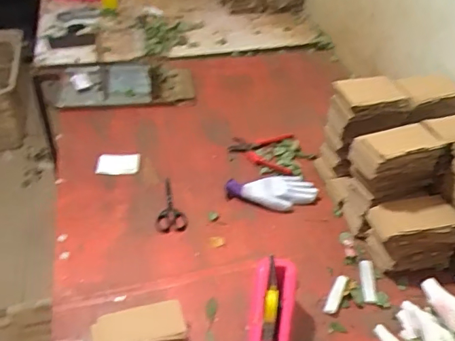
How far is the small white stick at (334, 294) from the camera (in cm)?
90.5
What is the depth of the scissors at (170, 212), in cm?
104.0
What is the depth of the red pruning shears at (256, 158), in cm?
120.7
